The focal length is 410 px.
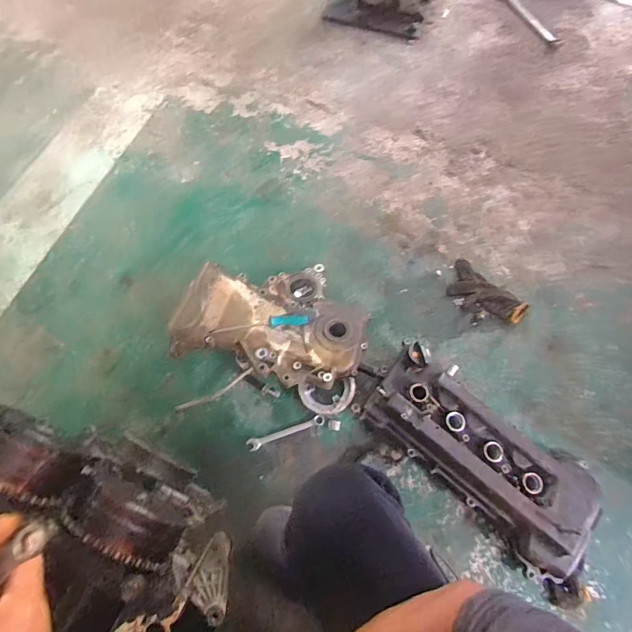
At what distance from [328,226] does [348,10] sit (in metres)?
0.90

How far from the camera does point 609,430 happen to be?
0.89 meters

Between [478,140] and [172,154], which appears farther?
[478,140]

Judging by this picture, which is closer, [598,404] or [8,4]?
[598,404]

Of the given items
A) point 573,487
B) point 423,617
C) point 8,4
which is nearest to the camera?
point 423,617

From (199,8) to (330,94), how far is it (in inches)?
25.36

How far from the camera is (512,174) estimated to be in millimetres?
1162

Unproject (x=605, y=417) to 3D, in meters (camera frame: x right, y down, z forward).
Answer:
(0.649, 0.227, 0.907)

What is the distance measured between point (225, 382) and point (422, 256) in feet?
1.92

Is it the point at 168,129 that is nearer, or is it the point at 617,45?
the point at 168,129

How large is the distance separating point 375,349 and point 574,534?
49.0 centimetres

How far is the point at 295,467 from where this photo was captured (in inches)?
33.07

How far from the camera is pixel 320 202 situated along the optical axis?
3.591 ft

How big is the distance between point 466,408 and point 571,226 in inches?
24.11

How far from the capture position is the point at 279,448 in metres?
0.85

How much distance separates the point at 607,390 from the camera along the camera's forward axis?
0.94m

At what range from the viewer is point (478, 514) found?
80.3 centimetres

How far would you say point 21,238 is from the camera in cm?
103.5

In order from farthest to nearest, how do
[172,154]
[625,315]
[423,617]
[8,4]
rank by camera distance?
[8,4] > [172,154] > [625,315] > [423,617]

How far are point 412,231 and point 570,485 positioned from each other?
0.67m

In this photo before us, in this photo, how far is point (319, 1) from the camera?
1448 mm

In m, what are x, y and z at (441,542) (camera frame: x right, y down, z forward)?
(0.239, 0.431, 0.773)

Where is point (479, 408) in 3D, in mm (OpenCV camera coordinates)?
(329, 186, 814)
